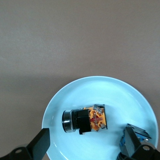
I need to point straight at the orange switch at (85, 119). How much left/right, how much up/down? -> 0.2 inches left and 0.2 inches up.
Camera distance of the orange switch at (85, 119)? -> 7.5 inches.
